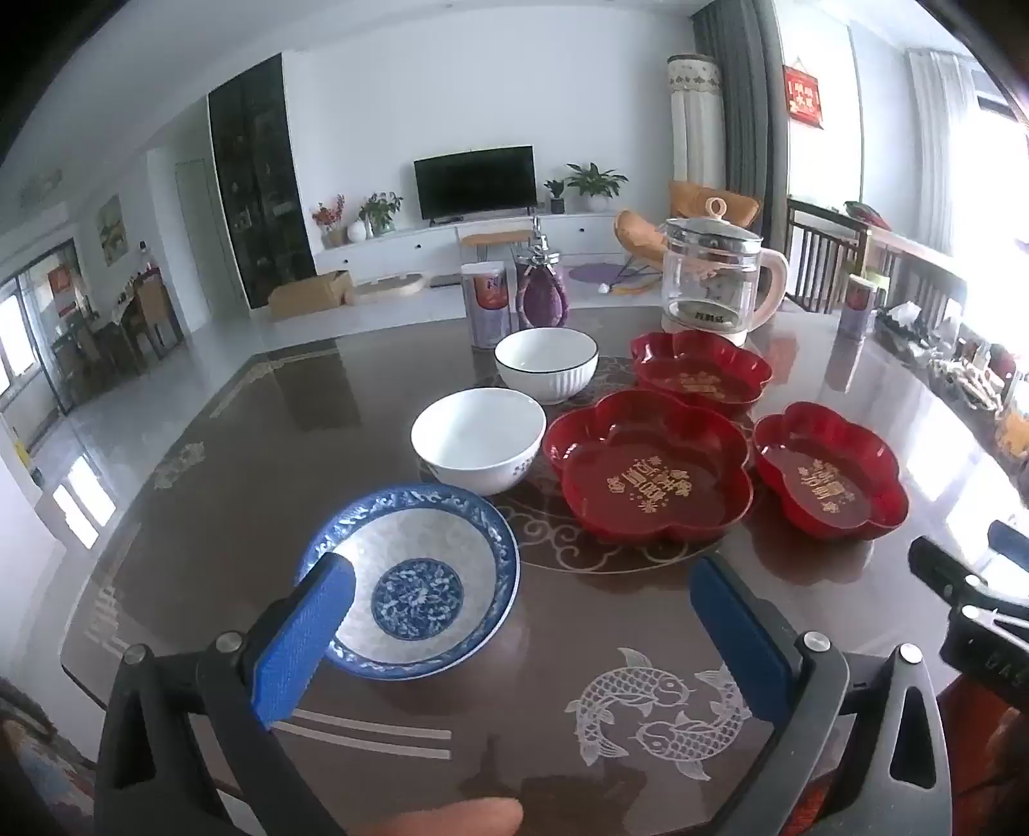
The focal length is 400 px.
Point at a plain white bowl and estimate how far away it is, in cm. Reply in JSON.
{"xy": [480, 439], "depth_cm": 36.7}
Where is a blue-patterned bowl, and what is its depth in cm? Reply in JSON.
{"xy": [434, 555], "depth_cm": 28.7}
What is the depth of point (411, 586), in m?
0.269
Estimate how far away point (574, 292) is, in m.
2.195
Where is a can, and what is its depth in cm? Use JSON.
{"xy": [483, 283], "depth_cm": 50.0}
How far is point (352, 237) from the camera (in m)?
2.557
